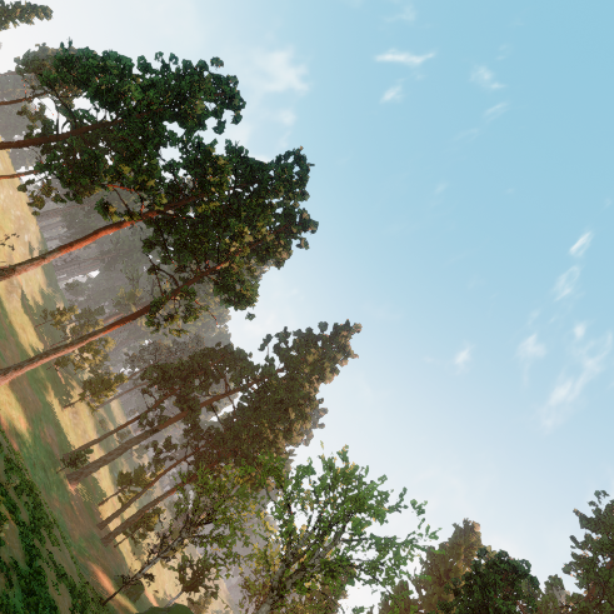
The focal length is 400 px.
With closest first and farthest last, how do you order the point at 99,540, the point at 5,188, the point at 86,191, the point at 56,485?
the point at 56,485, the point at 99,540, the point at 86,191, the point at 5,188

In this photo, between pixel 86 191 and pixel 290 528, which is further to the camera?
pixel 86 191

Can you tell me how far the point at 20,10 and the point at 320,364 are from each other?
68.6 metres

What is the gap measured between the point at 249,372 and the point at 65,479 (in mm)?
25766

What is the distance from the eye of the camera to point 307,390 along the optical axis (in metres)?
54.5

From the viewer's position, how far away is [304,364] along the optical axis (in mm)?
54604

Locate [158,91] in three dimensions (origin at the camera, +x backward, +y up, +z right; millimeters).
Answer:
(-34355, 18474, -12830)

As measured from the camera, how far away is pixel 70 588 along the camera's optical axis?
2215cm

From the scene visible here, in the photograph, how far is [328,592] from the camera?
5968 centimetres

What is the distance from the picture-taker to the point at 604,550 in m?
46.2

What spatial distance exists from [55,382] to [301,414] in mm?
34433

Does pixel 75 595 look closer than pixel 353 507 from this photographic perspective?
Yes

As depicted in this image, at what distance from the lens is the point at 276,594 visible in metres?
32.0

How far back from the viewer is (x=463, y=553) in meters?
61.1

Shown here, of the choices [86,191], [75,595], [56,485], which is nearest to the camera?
[75,595]

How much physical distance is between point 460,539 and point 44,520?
60671 mm

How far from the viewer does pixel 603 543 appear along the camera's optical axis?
46364 millimetres

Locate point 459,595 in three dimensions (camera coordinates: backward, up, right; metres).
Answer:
(-32.25, -23.30, 12.26)

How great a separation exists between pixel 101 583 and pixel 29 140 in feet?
118

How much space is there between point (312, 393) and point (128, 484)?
26.8 meters

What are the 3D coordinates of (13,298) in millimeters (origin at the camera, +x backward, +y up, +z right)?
(-53304, 1157, -39796)

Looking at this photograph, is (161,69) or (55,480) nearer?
(161,69)

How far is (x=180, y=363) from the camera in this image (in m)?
52.1
